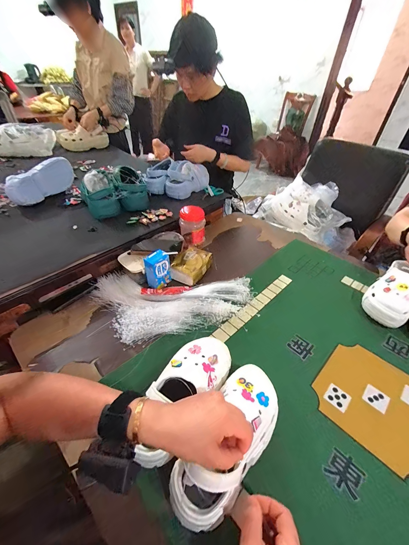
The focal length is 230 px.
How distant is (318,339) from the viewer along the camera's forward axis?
600 millimetres

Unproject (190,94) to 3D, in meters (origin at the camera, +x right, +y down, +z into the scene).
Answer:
(-0.059, -0.739, 0.970)

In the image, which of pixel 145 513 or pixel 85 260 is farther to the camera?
pixel 85 260

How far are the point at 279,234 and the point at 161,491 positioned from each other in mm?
929

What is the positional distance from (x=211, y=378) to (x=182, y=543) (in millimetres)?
220

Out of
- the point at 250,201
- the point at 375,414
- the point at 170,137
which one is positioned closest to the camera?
the point at 375,414

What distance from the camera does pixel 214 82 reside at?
101.3 cm

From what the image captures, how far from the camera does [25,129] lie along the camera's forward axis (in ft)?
4.198

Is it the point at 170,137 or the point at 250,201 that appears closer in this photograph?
the point at 170,137

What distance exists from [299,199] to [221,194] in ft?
1.235

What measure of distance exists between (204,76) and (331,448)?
121.5 cm

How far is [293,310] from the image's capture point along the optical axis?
67.0 centimetres

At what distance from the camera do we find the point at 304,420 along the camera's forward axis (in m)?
0.475

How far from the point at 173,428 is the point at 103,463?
9.0 centimetres

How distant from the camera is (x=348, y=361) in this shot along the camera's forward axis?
0.553 m

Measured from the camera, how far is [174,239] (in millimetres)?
805

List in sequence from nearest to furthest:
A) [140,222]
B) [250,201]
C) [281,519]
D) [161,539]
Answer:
[281,519]
[161,539]
[140,222]
[250,201]

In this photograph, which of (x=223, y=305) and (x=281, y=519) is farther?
(x=223, y=305)

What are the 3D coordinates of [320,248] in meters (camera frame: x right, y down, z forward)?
(0.451, -0.094, 0.908)

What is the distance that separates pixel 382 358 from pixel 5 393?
73.2 cm

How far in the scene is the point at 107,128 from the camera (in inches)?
58.38

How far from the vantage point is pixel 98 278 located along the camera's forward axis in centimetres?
72.0

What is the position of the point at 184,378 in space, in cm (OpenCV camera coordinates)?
(-3.7, 19.0, 41.7)
